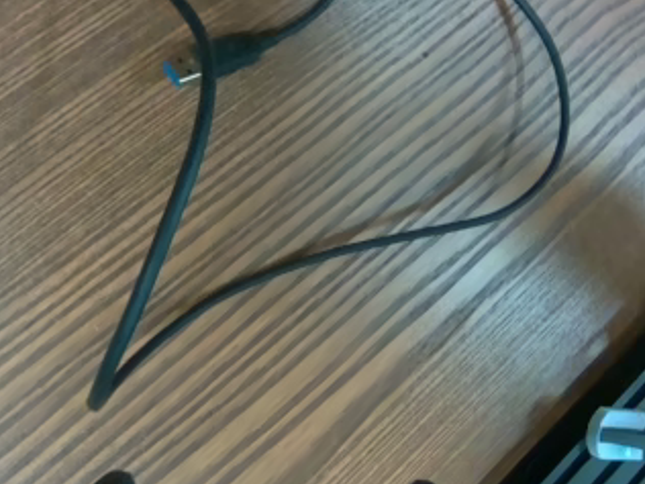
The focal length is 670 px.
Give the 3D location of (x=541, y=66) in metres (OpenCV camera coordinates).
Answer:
(0.106, -0.085, 0.334)

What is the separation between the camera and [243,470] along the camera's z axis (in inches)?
11.07

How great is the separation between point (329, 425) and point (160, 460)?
3.06 inches

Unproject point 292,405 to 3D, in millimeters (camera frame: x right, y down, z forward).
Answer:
(-13, 72, 289)

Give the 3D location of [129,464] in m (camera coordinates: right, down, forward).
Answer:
(-0.078, 0.090, 0.259)

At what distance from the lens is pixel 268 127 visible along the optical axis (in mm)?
275

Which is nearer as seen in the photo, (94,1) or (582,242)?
(94,1)

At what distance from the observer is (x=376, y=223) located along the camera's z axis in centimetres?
30.0

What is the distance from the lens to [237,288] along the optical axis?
0.272 metres

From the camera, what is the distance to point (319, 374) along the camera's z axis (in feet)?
0.963

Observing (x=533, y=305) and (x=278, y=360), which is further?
(x=533, y=305)

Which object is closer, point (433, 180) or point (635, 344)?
point (433, 180)

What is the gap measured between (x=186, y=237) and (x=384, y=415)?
12.7 centimetres

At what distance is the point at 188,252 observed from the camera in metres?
0.264

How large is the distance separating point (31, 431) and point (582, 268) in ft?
0.912

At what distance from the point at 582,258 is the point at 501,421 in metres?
0.096

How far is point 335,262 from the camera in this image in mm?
293

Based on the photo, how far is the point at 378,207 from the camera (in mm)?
300

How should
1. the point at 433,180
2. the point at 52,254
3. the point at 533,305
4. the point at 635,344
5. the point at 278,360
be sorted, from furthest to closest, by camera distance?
1. the point at 635,344
2. the point at 533,305
3. the point at 433,180
4. the point at 278,360
5. the point at 52,254

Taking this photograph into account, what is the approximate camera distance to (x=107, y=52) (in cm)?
24.5

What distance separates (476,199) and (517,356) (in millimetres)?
85

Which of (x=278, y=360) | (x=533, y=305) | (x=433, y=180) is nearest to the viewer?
(x=278, y=360)

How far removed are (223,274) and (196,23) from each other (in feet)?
0.325
